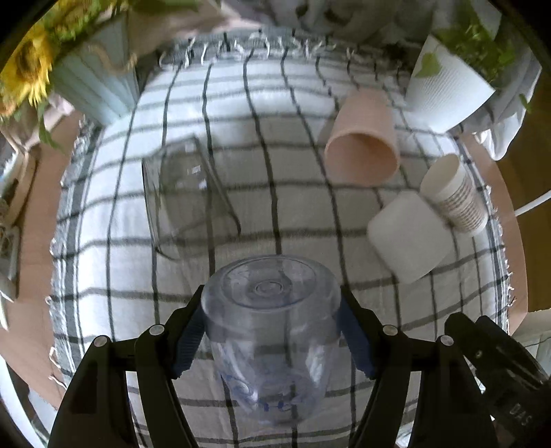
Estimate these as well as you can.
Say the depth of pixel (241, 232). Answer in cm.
Somewhere near 19.2 cm.

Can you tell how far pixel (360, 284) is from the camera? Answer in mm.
Pixel (360, 284) sits about 184 mm away.

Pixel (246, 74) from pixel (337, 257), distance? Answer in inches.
Around 11.8 in.

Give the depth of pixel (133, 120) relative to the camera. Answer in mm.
Somewhere near 229 mm.

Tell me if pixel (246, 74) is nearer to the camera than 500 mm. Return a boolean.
true

